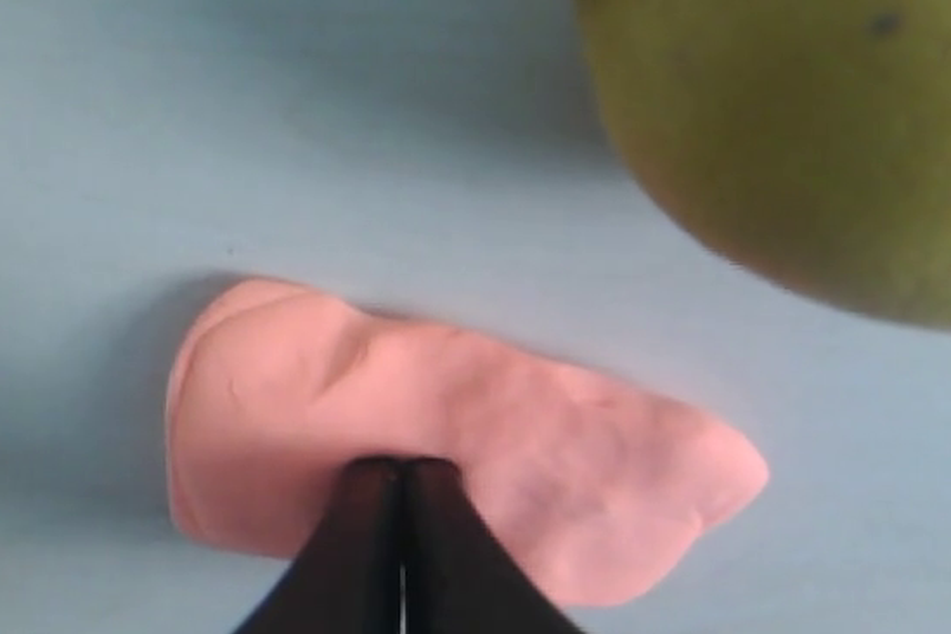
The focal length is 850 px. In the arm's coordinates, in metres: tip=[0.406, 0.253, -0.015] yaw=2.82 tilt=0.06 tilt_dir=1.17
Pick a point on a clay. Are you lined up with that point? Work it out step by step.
Clay: pixel (598, 475)
Going straight down, the gripper lands at: (404, 494)
Offset right in the image ≈ 0.027 m
Offset up in the image ≈ 0.009 m
Image right, in the arm's axes = (cos(yaw), sin(yaw)) = (cos(2.82), sin(2.82)) = (-0.949, 0.316)
Image up, in the arm's axes = (-sin(yaw), cos(yaw)) = (-0.316, -0.949)
Move = offset right × image right + offset up × image up = 0.027 × (-0.949, 0.316) + 0.009 × (-0.316, -0.949) = (-0.028, 0.000) m
New position = tip + move = (0.406, 0.253) + (-0.028, 0.000) = (0.378, 0.253) m
Distance to move = √((-0.028)² + 0.000²) = 0.028 m
Lined up (within 0.02 m)? 0.028 ≥ 0.02, so no
